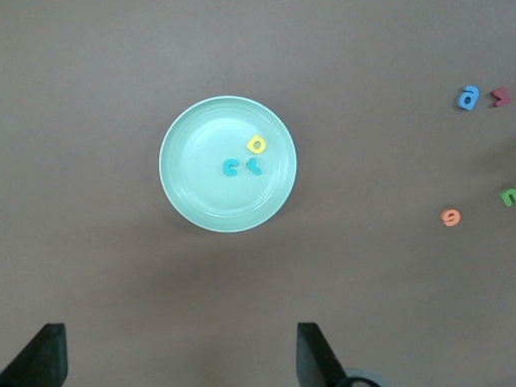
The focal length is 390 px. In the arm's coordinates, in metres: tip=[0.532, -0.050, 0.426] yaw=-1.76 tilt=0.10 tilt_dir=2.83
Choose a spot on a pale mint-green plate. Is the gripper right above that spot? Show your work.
Pale mint-green plate: at (219, 195)
Where the gripper would land: (204, 172)
Error right in the picture: about 0.022 m
Error up in the picture: about -0.035 m
Picture right, in the arm's axes = (cos(yaw), sin(yaw)) = (cos(-1.76), sin(-1.76)) = (-0.188, -0.982)
Picture up, in the arm's axes = (-sin(yaw), cos(yaw)) = (0.982, -0.188)
Move = error right * picture right + error up * picture up = 0.022 * (-0.188, -0.982) + (-0.035) * (0.982, -0.188) = (-0.039, -0.015) m
Goal = tip + move = (0.532, -0.050) + (-0.039, -0.015) = (0.493, -0.065) m
Length of the move = sqrt((-0.039)^2 + (-0.015)^2) = 0.042 m
Lined up (within 0.02 m)? 0.042 >= 0.02, so no
